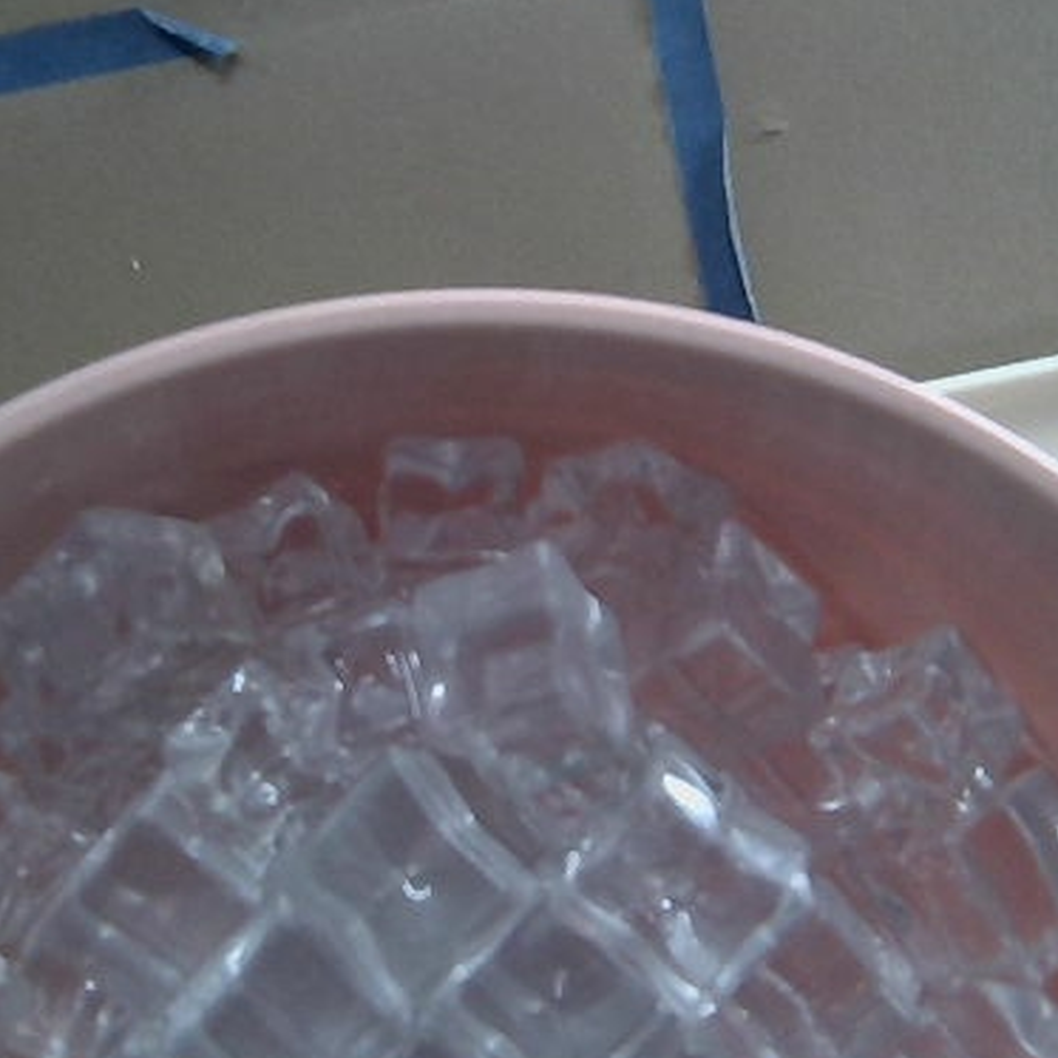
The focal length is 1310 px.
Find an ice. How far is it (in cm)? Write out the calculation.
Location: (452, 494)
Edges: (378, 503), (520, 503)
Apparent span = 520 - 378 = 142 px
Actual span ~ 1.8 cm
Depth = focal length * actual span / apparent span = 1310 * 1.8 / 142 = 16.6 cm
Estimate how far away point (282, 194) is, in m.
0.226
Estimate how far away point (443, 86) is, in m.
0.226
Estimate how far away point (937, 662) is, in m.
0.166
